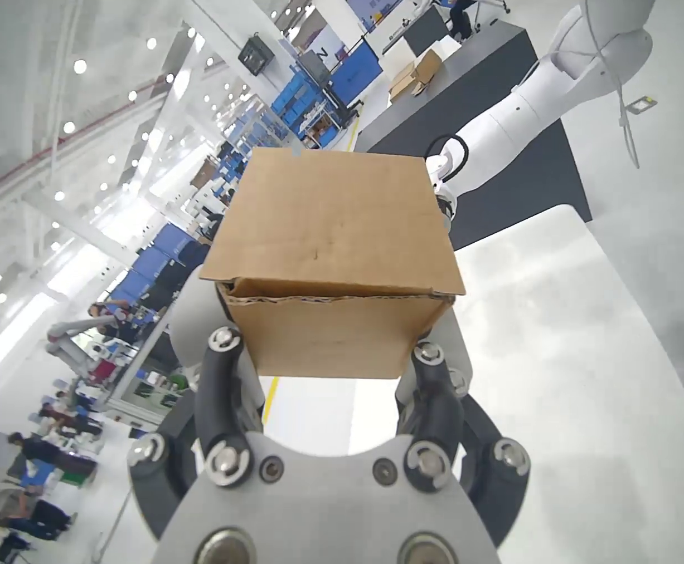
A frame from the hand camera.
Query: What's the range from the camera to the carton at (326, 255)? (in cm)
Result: About 8.5 centimeters from the camera.
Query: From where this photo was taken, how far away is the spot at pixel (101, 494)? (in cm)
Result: I'd estimate 336.9 centimeters.
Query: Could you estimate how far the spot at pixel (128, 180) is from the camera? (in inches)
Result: Looks like 271.6 inches.
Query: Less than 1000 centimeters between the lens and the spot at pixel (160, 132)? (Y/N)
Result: Y.
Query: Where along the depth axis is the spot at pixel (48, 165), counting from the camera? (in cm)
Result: It's roughly 504.3 centimeters from the lens.
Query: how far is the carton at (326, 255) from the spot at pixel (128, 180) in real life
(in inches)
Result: They're about 373.7 inches apart.
